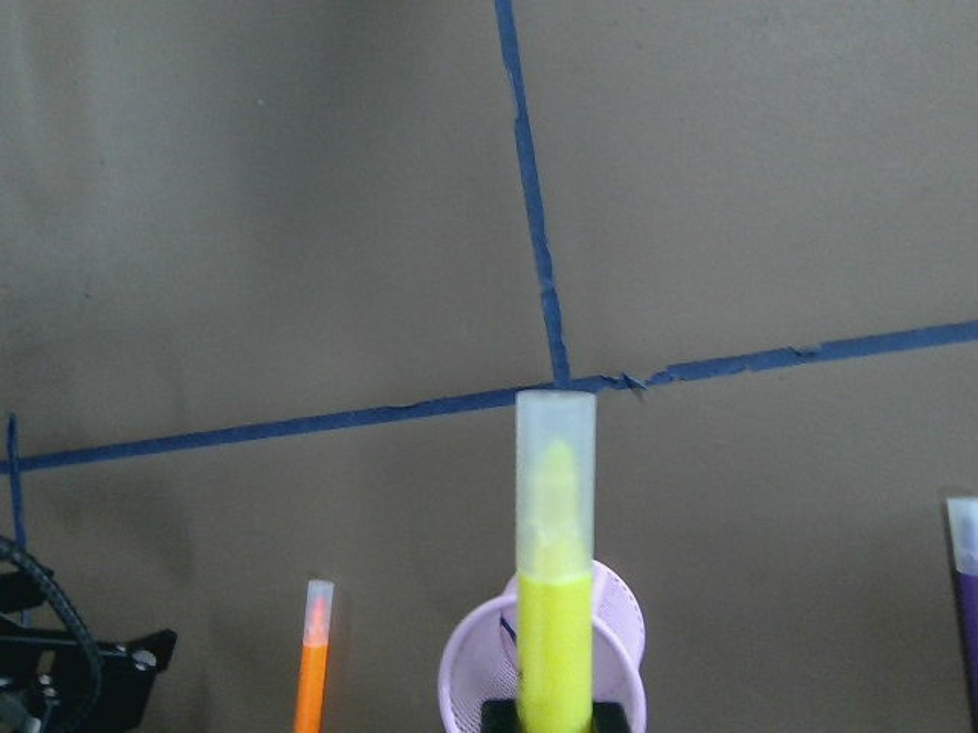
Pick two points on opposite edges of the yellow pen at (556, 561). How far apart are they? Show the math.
True size ≈ 1.4 cm
Edges: (517, 561), (590, 561)
Size in the image = 590 - 517 = 73 px
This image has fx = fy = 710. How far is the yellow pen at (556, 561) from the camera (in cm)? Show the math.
Depth = focal length * true size / size in the image = 710 * 1.4 / 73 = 13.6 cm
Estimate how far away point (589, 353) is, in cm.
40.4
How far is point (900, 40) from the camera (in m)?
0.367
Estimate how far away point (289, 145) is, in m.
0.459
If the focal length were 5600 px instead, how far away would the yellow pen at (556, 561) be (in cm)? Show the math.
Depth = focal length * true size / size in the image = 5600 * 1.4 / 73 = 107.4 cm
